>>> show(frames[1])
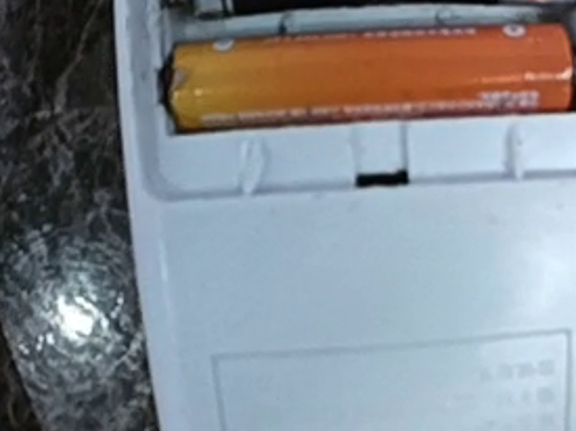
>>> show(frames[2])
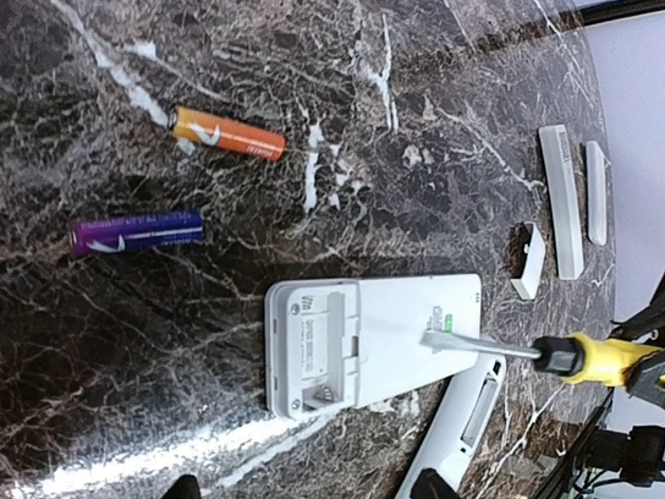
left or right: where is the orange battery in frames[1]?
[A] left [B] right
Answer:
[B] right
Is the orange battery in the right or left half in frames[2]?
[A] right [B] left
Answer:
[B] left
